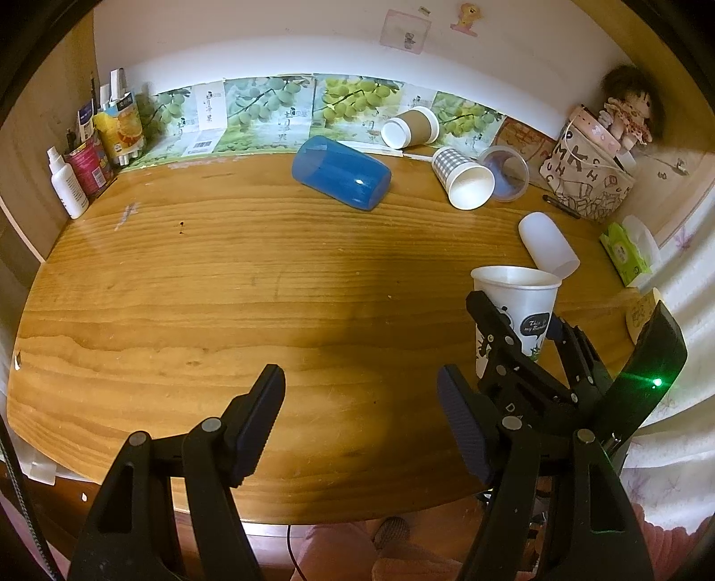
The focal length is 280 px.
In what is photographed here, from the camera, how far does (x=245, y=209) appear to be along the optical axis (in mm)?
289

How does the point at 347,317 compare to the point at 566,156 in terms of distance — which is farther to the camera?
the point at 566,156

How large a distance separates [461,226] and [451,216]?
0.020 m

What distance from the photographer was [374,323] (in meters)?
0.243

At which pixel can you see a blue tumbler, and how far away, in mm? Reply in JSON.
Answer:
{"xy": [342, 172], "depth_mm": 277}

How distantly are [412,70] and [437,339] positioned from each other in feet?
1.403

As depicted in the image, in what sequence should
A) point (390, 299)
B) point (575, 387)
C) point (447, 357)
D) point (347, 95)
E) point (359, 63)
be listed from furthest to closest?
point (347, 95) > point (359, 63) > point (390, 299) > point (447, 357) > point (575, 387)

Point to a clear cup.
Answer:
(507, 172)

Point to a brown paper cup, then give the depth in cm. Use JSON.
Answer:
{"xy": [411, 127], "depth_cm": 36.3}

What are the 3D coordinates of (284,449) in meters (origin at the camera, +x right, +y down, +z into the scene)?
(-0.055, 0.113, 0.177)

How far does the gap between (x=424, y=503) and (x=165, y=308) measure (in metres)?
0.285

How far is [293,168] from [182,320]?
0.670 ft

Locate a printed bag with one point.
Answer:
(588, 183)

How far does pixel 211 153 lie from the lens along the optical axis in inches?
13.47

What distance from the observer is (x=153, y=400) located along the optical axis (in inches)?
6.77

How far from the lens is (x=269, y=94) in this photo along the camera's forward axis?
0.349 m

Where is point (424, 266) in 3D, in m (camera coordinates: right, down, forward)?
(0.071, -0.034, 0.285)

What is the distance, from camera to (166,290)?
22.3cm

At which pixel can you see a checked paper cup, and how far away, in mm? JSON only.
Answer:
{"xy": [463, 178], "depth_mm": 318}

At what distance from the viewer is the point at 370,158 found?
0.286 meters

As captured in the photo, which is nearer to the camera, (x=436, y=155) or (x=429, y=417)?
(x=429, y=417)

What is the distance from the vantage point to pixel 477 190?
0.336m

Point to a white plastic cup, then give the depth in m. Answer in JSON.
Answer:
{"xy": [548, 243], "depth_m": 0.286}
